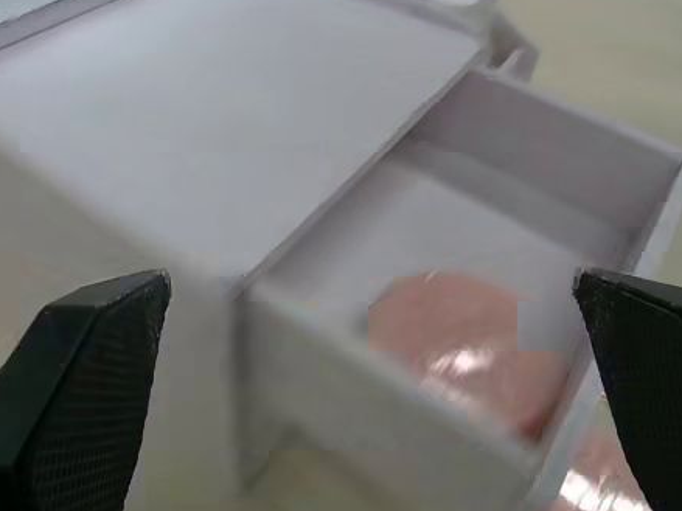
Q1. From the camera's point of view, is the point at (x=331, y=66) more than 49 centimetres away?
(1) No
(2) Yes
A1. 1

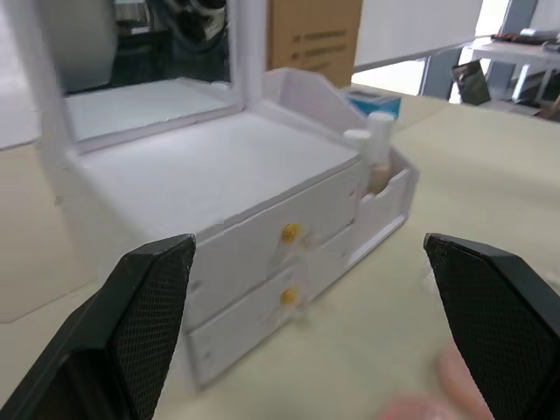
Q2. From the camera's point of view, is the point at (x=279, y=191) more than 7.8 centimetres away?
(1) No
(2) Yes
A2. 2

